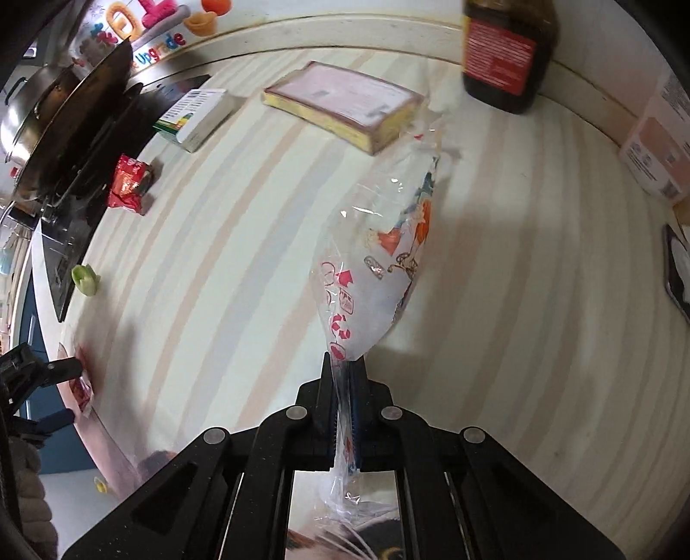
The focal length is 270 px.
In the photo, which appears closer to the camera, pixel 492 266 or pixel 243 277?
pixel 492 266

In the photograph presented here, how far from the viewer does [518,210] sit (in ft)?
0.40

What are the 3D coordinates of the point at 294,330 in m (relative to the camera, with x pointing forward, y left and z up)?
(0.131, 0.024, -0.019)

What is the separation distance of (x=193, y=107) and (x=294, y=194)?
0.17 m

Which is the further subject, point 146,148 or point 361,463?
point 146,148

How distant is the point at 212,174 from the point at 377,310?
0.16 meters

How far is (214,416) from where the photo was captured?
0.414 feet

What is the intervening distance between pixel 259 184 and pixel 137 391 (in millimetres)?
170

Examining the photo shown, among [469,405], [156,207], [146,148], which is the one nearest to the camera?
[469,405]

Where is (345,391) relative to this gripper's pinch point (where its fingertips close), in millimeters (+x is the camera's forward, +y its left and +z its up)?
(-35, 0, 0)

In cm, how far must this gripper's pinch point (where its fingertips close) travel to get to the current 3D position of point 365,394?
4.4

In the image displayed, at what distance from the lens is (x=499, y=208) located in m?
0.12

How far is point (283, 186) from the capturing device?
15.4 cm

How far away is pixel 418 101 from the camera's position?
0.14 meters

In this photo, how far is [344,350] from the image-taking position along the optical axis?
107mm

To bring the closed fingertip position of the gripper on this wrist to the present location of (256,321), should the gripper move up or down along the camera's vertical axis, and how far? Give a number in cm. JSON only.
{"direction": "up", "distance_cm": 2.1}

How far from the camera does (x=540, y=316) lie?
108mm

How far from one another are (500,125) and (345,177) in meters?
0.12

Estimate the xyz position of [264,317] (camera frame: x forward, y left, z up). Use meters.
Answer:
(0.135, 0.041, -0.013)

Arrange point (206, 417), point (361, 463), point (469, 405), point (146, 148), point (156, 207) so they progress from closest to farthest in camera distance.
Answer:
point (361, 463), point (469, 405), point (206, 417), point (156, 207), point (146, 148)

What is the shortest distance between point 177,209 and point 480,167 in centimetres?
21.3

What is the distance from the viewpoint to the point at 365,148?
0.485ft

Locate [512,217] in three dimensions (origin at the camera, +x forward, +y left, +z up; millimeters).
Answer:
(122, -93, 41)

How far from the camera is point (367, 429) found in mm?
72

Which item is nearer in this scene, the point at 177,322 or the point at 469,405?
the point at 469,405

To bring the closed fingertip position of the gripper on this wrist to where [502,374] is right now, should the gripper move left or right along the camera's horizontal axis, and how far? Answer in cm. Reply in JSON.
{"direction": "right", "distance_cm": 7.5}

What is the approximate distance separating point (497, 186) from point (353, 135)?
91 mm
